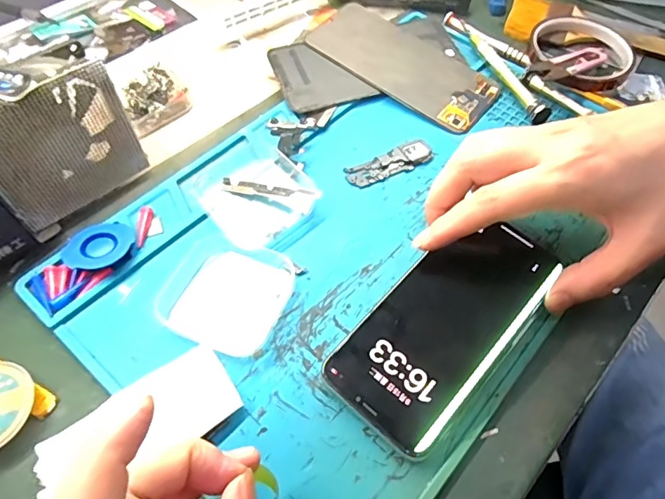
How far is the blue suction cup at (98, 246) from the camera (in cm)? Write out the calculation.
Opposite edges: (60, 258), (136, 236)
Actual size across the view ≈ 4.6 cm
Size in pixels = √((136 - 60)² + (258 - 236)²) = 79 px
Focal length ≈ 490 px
Depth = focal length × actual size / size in pixels = 490 × 4.6 / 79 = 28.5 cm
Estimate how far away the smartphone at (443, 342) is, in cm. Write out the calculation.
Opposite edges: (518, 230), (365, 420)
Actual size across the view ≈ 13.2 cm
Size in pixels = √((518 - 365)² + (420 - 230)²) = 244 px
Depth = focal length × actual size / size in pixels = 490 × 13.2 / 244 = 26.5 cm
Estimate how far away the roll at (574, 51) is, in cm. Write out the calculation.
Opposite edges: (530, 37), (633, 70)
Actual size across the view ≈ 9.0 cm
Size in pixels = √((633 - 530)² + (70 - 37)²) = 108 px
Depth = focal length × actual size / size in pixels = 490 × 9.0 / 108 = 40.8 cm
